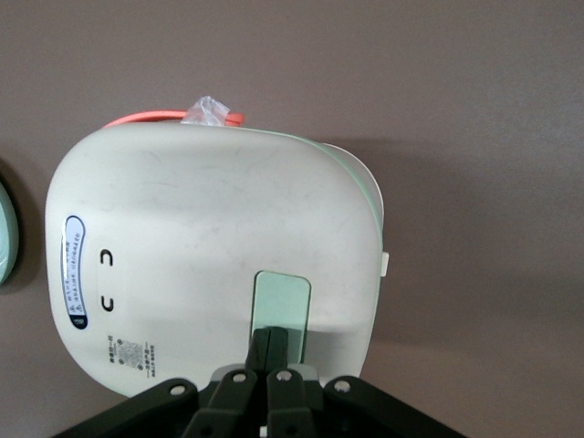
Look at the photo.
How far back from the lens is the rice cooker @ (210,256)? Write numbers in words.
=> six inches
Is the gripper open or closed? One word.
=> Closed
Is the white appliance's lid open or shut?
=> It is shut
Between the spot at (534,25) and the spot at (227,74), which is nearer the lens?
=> the spot at (534,25)
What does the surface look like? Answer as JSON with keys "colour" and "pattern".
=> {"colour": "greyish brown", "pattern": "plain"}
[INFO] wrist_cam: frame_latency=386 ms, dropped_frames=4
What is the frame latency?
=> The frame latency is 386 ms.
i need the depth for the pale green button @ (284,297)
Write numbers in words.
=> six inches
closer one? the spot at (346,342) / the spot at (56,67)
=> the spot at (346,342)
